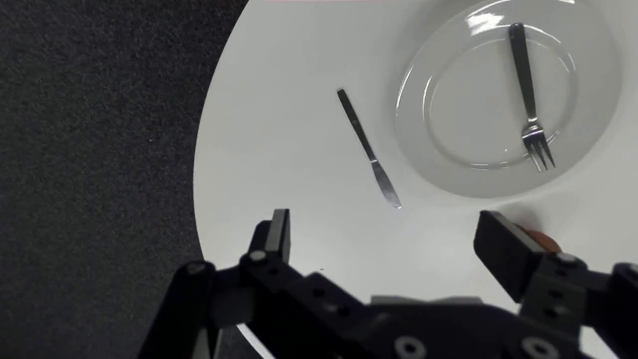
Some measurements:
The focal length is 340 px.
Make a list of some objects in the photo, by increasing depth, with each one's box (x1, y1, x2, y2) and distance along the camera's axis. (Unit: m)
fork with black handle: [509, 23, 556, 172], 0.437 m
white plate: [396, 0, 622, 198], 0.445 m
reddish-brown round object: [516, 224, 562, 252], 0.465 m
knife with black handle: [337, 89, 401, 208], 0.506 m

